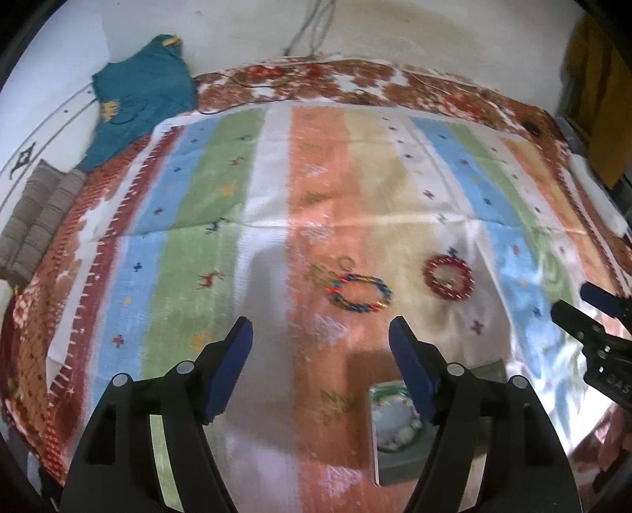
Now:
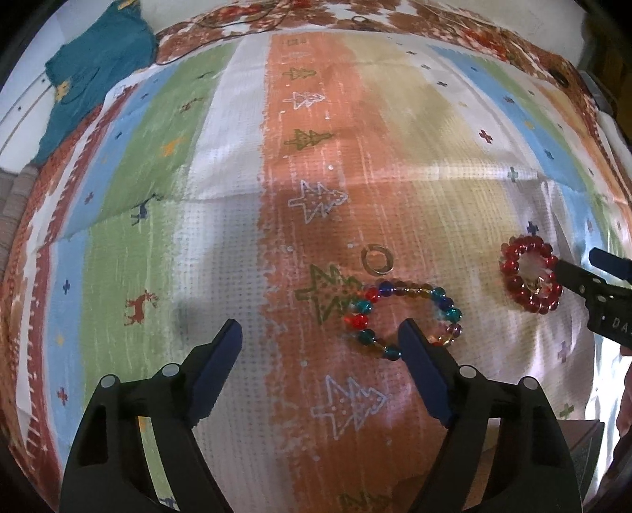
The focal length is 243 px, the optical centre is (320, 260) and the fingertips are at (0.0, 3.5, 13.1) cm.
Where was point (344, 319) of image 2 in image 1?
[327, 289]
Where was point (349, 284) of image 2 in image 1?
[330, 274]
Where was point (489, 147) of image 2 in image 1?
[429, 202]
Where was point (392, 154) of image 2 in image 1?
[362, 209]
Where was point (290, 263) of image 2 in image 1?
[301, 262]
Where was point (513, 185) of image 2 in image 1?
[441, 225]
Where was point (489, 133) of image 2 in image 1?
[432, 192]
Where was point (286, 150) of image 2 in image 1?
[301, 203]
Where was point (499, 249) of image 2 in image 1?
[422, 262]
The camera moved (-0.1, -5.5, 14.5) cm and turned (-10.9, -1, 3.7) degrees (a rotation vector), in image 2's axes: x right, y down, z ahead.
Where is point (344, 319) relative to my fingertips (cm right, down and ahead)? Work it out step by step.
In image 1: (327, 289)
Lens distortion: small
With the camera's turn undone = (327, 289) rotated by (10.9, 1, -3.7) degrees = (332, 242)
Parallax in y = 242 - 319 = -77 px
Pixels from centre = 242 - 260 = -18 px
Depth = (focal length × move down - pixels from centre × move ahead) / parallax = (243 × (-5.5) - (-18) × 14.5) / (-77) = (-1336.5 - (-261)) / (-77) = -1075.5 / (-77) = 14.0 cm
Right of the camera = (x - centre x) × depth / focal length = (344 - 320) × 14.0 / 243 = 1.4 cm
Down from the camera = (y - centre y) × depth / focal length = (319 - 260) × 14.0 / 243 = 3.4 cm
Offset = (right, down, depth) - fingertips = (1.4, 3.4, 14.0) - (0.0, 3.5, 13.1) = (1.4, -0.1, 0.9) cm
Would closing now pinch that exact spot? maybe
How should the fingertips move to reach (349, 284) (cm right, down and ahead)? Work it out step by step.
In image 1: (330, 274)
Lens distortion: small
With the camera's turn undone = (330, 274) rotated by (10.9, 1, -3.7) degrees = (334, 227)
Parallax in y = 227 - 284 = -57 px
Pixels from centre = 227 - 260 = -33 px
Depth = (focal length × move down - pixels from centre × move ahead) / parallax = (243 × (-5.5) - (-33) × 14.5) / (-57) = (-1336.5 - (-478.5)) / (-57) = -858 / (-57) = 15.1 cm
Right of the camera = (x - centre x) × depth / focal length = (349 - 320) × 15.1 / 243 = 1.8 cm
Down from the camera = (y - centre y) × depth / focal length = (284 - 260) × 15.1 / 243 = 1.5 cm
Offset = (right, down, depth) - fingertips = (1.8, 1.5, 15.1) - (0.0, 3.5, 13.1) = (1.8, -2.0, 2.0) cm
Would closing now pinch that exact spot? no
